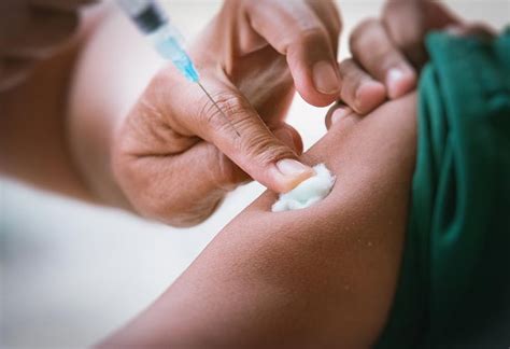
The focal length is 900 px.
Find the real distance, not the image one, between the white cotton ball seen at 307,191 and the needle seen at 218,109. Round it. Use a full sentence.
The needle seen at 218,109 lies at a distance from the white cotton ball seen at 307,191 of about 5 centimetres.
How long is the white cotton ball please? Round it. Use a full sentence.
The true length of the white cotton ball, not its pixel size, is 3 centimetres.
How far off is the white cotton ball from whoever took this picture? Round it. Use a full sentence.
The camera sees the white cotton ball at a depth of 35 centimetres.
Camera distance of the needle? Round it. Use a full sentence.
The picture puts the needle at a depth of 32 centimetres.
